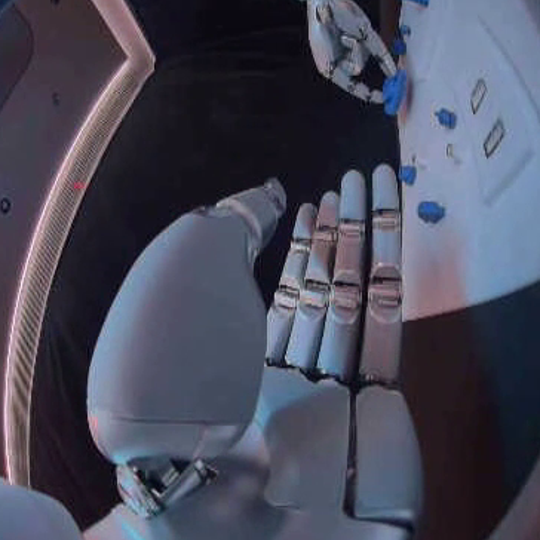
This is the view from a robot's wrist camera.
Q: In this picture, how far from the camera is the surface at 146,49? (Unit: mm)
A: About 857 millimetres
Q: Estimate depth: the surface at 186,144. (Unit: mm)
A: About 706 millimetres
Q: Give me the direct distance from the surface at 134,128 to the surface at 236,22. (Unit: mm)
A: About 726 millimetres
Q: What is the distance between the camera and the surface at 137,152? (Unit: mm)
A: About 762 millimetres
Q: Give an estimate of the distance between the surface at 146,49 and the surface at 137,152. (Unit: mm)
A: About 759 millimetres
Q: At what distance from the camera does the surface at 206,132 appear? (Unit: mm)
A: About 697 millimetres
